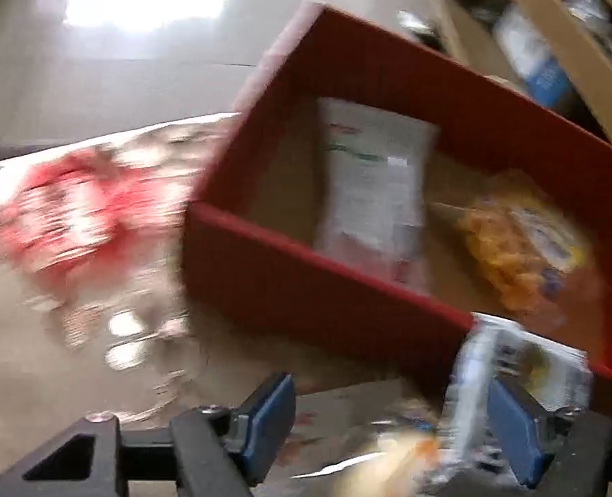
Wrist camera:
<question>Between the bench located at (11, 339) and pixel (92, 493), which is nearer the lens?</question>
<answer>pixel (92, 493)</answer>
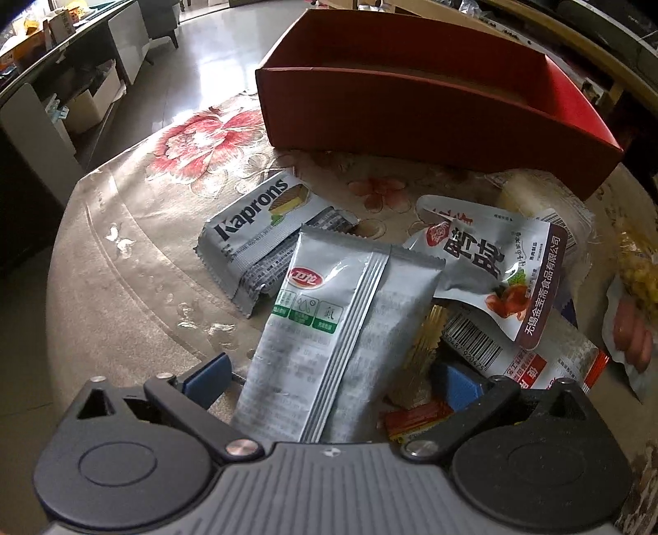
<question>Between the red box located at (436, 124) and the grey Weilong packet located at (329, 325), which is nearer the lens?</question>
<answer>the grey Weilong packet</answer>
